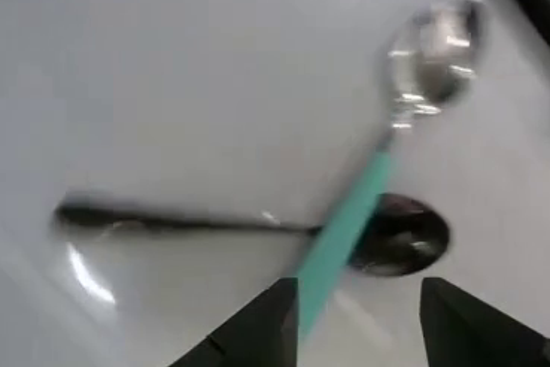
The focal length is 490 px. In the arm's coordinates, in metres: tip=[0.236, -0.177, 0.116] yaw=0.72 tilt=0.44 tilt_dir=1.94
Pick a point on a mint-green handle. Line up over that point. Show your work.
Mint-green handle: pixel (336, 240)
Spot straight below the gripper: (309, 276)
Offset right in the image ≈ 0.013 m
Offset up in the image ≈ 0.016 m
Image right, in the arm's axes = (cos(yaw), sin(yaw)) = (cos(0.72), sin(0.72)) = (0.752, 0.659)
Image up, in the arm's axes = (-sin(yaw), cos(yaw)) = (-0.659, 0.752)
Move = offset right · image right + offset up · image up = 0.013 · (0.752, 0.659) + 0.016 · (-0.659, 0.752) = (-0.001, 0.021) m
Goal = tip + move = (0.236, -0.177) + (-0.001, 0.021) = (0.235, -0.156) m
Length of the move = √((-0.001)² + 0.021²) = 0.021 m
Lined up already (within 0.02 m)? 0.021 ≥ 0.02, so no
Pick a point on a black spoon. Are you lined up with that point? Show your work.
Black spoon: pixel (406, 237)
Spot straight below the gripper: (309, 276)
Offset right in the image ≈ 0.046 m
Offset up in the image ≈ 0.019 m
Image right, in the arm's axes = (cos(yaw), sin(yaw)) = (cos(0.72), sin(0.72)) = (0.752, 0.659)
Image up, in the arm's axes = (-sin(yaw), cos(yaw)) = (-0.659, 0.752)
Move = offset right · image right + offset up · image up = 0.046 · (0.752, 0.659) + 0.019 · (-0.659, 0.752) = (0.022, 0.045) m
Goal = tip + move = (0.236, -0.177) + (0.022, 0.045) = (0.258, -0.132) m
Length of the move = √(0.022² + 0.045²) = 0.050 m
Lined up (within 0.02 m)? 0.050 ≥ 0.02, so no
